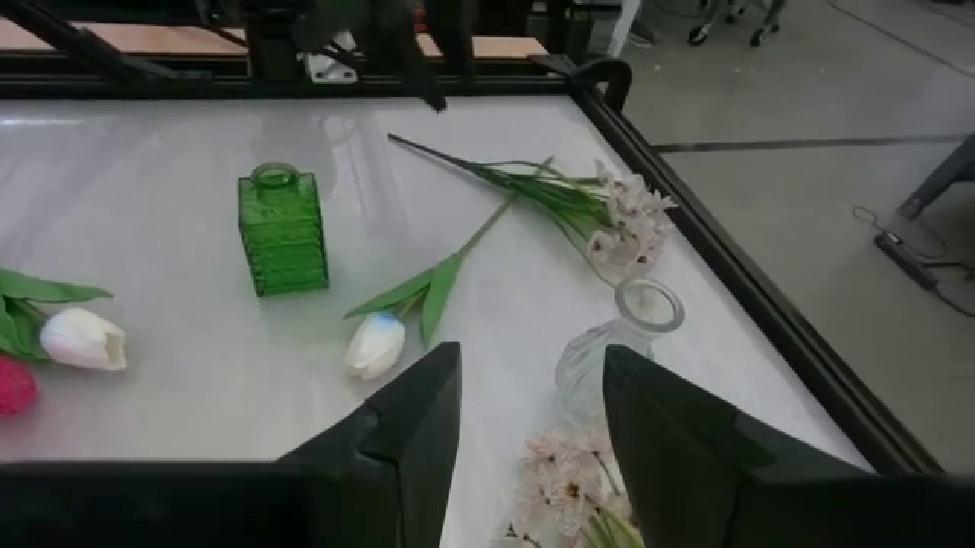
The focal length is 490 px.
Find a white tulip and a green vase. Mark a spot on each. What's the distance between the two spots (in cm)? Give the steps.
White tulip: at (83, 341), depth ≈ 27.8 cm
Green vase: at (279, 212), depth ≈ 31.5 cm
Gap across the image ≈ 12.5 cm
Depth gap = 31.5 - 27.8 = 3.7 cm
Distance = √(gap across the image² + depth gap²) = √(12.5² + 3.7²) = 13.0 cm
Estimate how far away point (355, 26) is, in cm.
31.0
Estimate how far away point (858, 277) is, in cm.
191.8
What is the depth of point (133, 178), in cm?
41.6
